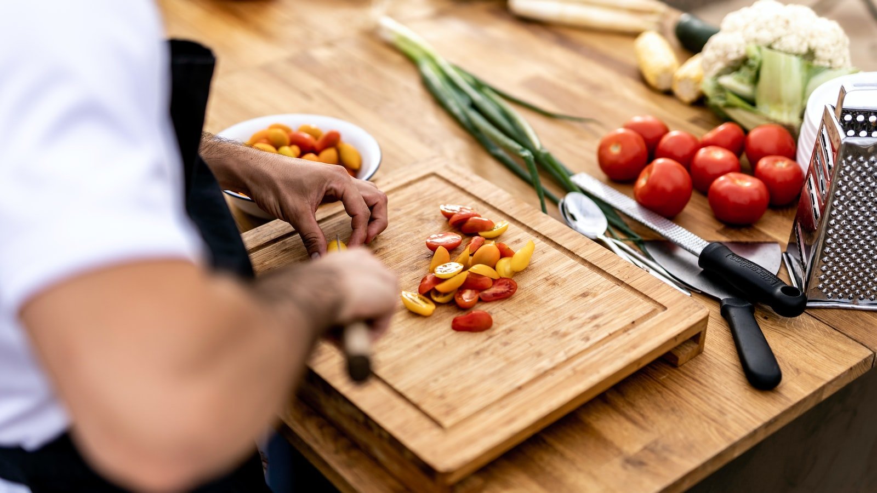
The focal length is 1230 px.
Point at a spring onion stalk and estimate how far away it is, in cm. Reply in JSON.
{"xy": [492, 118], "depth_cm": 144.0}
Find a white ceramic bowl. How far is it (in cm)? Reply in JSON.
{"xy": [295, 122], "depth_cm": 137.2}
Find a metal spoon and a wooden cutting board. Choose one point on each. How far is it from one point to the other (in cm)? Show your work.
Metal spoon: at (596, 230), depth ≈ 123.3 cm
Wooden cutting board: at (497, 365), depth ≈ 103.0 cm
Difference in the image plane ≈ 15.8 cm
Depth difference = 123.3 - 103.0 = 20.3 cm
Straight-line distance = √(difference in the image plane² + depth difference²) = √(15.8² + 20.3²) = 25.7 cm
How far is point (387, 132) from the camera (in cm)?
146.0
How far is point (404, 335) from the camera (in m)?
1.063
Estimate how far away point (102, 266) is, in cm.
73.7
